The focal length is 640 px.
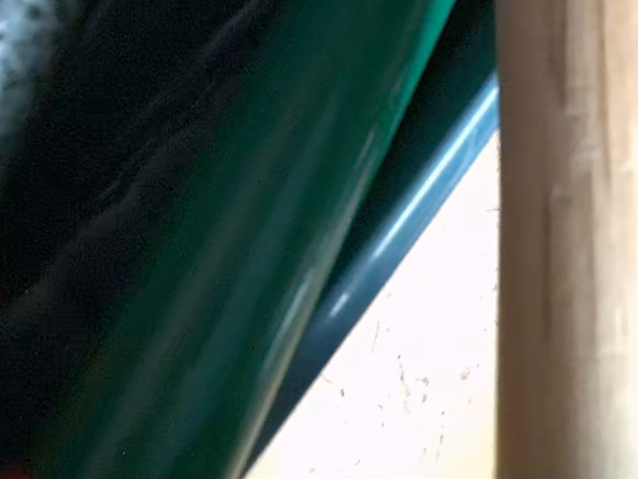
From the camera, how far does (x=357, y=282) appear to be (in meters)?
0.107

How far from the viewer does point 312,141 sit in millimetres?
95

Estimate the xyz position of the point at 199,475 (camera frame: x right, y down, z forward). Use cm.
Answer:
(-1.2, 2.6, 9.2)

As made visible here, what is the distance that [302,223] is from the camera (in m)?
0.095

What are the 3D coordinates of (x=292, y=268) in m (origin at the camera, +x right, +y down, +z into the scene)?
(-0.002, 0.003, 0.095)

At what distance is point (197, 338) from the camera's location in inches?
3.63

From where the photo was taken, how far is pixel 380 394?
0.645 ft

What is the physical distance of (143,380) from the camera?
92 mm

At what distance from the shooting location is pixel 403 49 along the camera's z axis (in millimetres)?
97

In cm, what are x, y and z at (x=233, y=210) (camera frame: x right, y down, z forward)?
(-1.0, -0.4, 9.4)

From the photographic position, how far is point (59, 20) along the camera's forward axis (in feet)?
0.298

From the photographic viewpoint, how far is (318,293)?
9.9 cm
